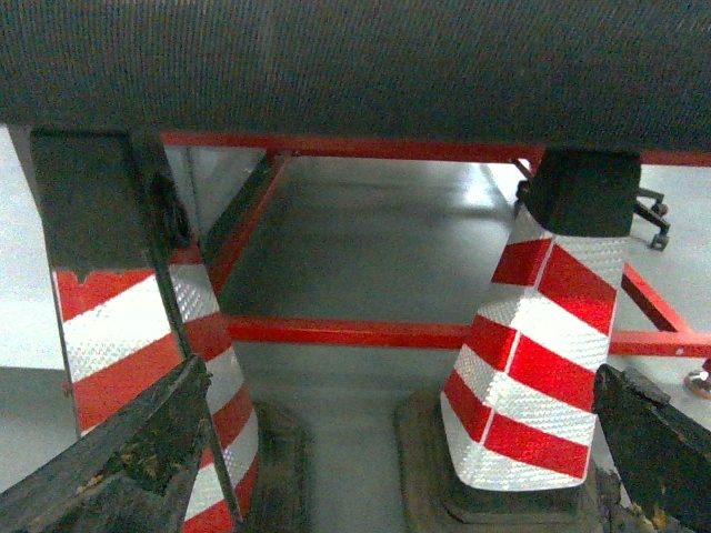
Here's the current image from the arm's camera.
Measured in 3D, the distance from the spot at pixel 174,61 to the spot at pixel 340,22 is 5 cm.
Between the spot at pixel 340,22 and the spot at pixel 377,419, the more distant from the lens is the spot at pixel 377,419.
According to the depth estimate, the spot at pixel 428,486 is 76 cm from the camera.
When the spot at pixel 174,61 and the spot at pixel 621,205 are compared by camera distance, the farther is the spot at pixel 621,205.
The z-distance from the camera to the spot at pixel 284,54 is 13 cm.
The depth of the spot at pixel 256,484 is 68 cm.
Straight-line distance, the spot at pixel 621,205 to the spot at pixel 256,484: 63 cm.
